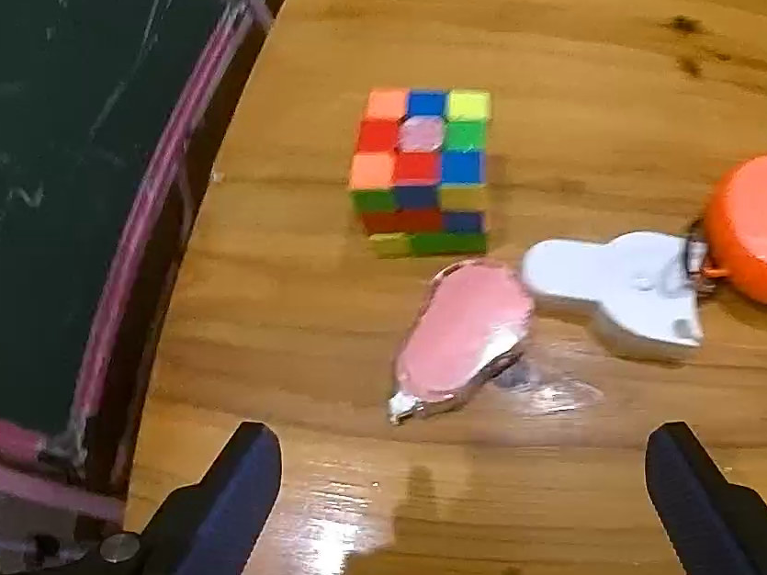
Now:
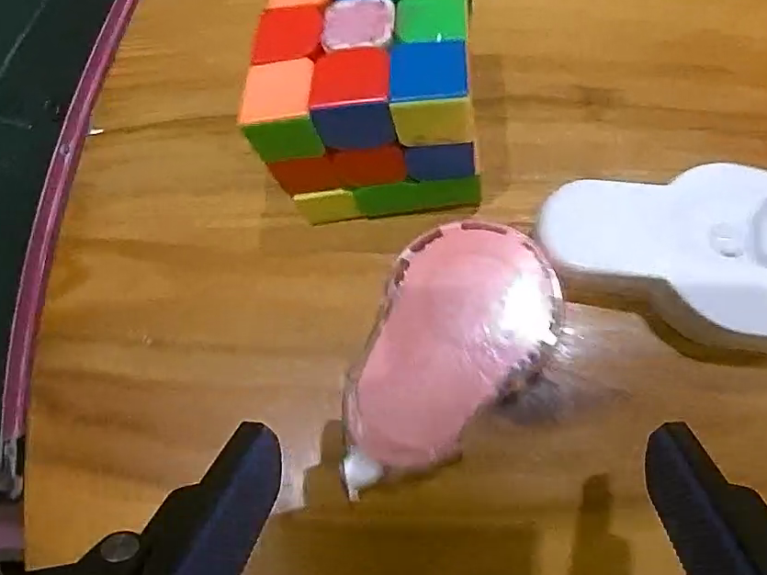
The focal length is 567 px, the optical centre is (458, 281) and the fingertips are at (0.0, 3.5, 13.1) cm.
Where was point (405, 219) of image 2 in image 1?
[437, 258]
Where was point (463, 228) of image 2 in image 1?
[473, 264]
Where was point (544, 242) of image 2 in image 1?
[523, 277]
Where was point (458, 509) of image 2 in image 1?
[459, 439]
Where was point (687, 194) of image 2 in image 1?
[619, 250]
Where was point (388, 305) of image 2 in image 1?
[424, 308]
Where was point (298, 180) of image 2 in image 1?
[377, 226]
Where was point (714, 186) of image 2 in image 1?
[637, 245]
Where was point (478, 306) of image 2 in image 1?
[479, 311]
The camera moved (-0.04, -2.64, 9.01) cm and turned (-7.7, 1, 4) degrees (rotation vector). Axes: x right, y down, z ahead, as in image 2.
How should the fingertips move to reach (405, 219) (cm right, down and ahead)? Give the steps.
Match in image 1: (437, 258)
Lens distortion: small
With the camera's turn undone = (437, 258) rotated by (7.7, -1, -4) degrees = (422, 183)
Shift in y = 183 - 219 = -36 px
Pixels from centre = 183 - 281 = -98 px
Depth = (focal length × move down - pixels from centre × move ahead) / shift = (567 × (-2.64) - (-98) × 9.01) / (-36) = (-1496.88 - (-882.98)) / (-36) = -613.9 / (-36) = 17.1 cm
Right of the camera = (x - centre x) × depth / focal length = (405 - 458) × 17.1 / 567 = -1.6 cm
Down from the camera = (y - centre y) × depth / focal length = (219 - 281) × 17.1 / 567 = -1.9 cm
From the fingertips = (right, down, depth) - fingertips = (-1.6, -1.9, 17.1) - (0.0, 3.5, 13.1) = (-1.6, -5.4, 4.0) cm
Between the fingers? no
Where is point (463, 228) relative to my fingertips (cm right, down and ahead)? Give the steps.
Match in image 1: (473, 264)
Lens distortion: small
With the camera's turn undone = (473, 264) rotated by (7.7, -1, -4) degrees = (459, 186)
Shift in y = 186 - 228 = -42 px
Pixels from centre = 186 - 281 = -95 px
Depth = (focal length × move down - pixels from centre × move ahead) / shift = (567 × (-2.64) - (-95) × 9.01) / (-42) = (-1496.88 - (-855.95)) / (-42) = -640.93 / (-42) = 15.3 cm
Right of the camera = (x - centre x) × depth / focal length = (463 - 458) × 15.3 / 567 = 0.1 cm
Down from the camera = (y - centre y) × depth / focal length = (228 - 281) × 15.3 / 567 = -1.4 cm
From the fingertips = (right, down, depth) - fingertips = (0.1, -1.4, 15.3) - (0.0, 3.5, 13.1) = (0.1, -4.9, 2.2) cm
Between the fingers? no
